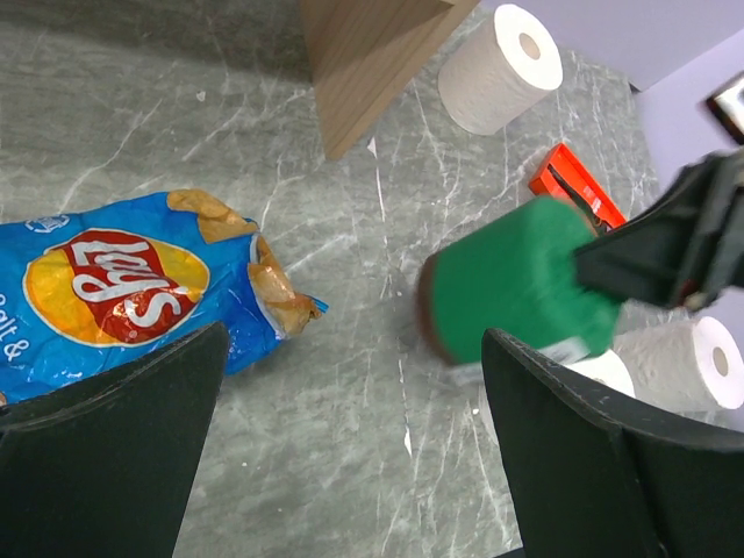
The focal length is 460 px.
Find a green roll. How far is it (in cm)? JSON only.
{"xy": [507, 278], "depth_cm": 28.6}
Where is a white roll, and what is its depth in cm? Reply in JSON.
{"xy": [505, 69], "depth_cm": 49.2}
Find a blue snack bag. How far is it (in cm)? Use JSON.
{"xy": [112, 281], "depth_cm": 25.8}
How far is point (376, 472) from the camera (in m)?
0.39
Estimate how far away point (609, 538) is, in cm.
7.1
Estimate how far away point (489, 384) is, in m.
0.14
